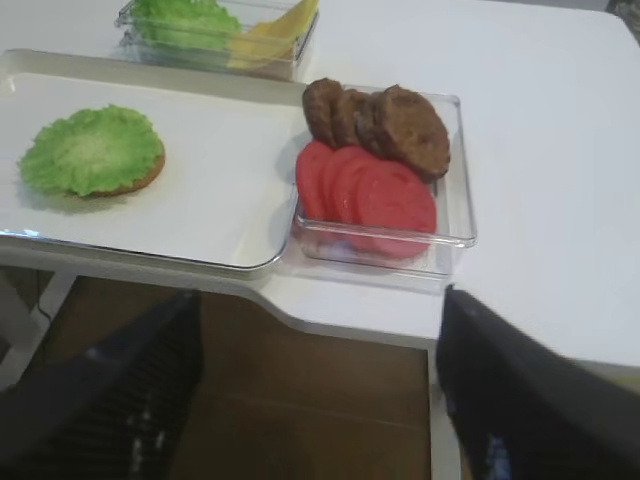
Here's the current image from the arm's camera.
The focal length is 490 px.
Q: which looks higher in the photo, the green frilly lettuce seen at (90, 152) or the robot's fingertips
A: In the photo, the green frilly lettuce seen at (90, 152) appears higher than the robot's fingertips.
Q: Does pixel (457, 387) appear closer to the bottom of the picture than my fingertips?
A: Yes.
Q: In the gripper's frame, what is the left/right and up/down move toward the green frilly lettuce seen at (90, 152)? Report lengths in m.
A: It's 0.205 meters to the left and 0.033 meters down.
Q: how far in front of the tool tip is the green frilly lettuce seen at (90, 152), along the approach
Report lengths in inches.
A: Close to 12.9 inches.
